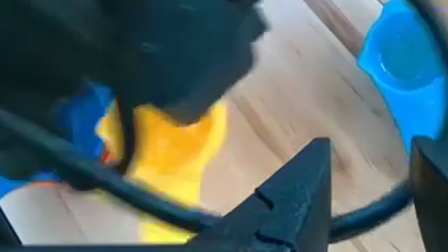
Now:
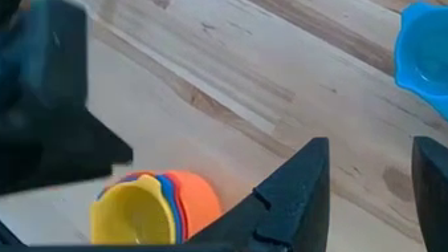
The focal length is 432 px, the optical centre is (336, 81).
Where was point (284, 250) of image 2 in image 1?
on the gripper
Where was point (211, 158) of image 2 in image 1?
hidden
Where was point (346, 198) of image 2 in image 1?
[274, 151]
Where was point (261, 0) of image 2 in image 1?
out of view
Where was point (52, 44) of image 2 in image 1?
moved
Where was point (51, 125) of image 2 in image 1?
moved
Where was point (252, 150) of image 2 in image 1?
hidden
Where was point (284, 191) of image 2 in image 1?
on the gripper
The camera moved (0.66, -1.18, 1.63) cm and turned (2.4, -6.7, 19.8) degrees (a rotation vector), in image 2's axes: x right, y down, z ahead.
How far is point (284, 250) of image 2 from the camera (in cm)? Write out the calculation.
Match in image 1: it moves with the camera, so can't triangulate
Depth by eye ≈ 5.5 cm
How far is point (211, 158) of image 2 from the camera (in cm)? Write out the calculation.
Match in image 1: hidden, so can't triangulate
Depth by eye ≈ 36.3 cm
